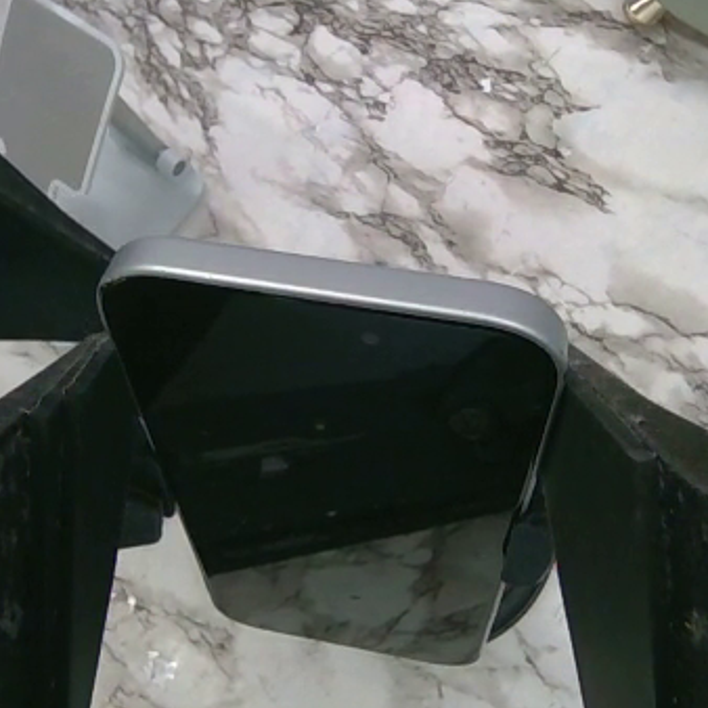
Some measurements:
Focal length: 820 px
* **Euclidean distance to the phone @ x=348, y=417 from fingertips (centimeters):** 1.8
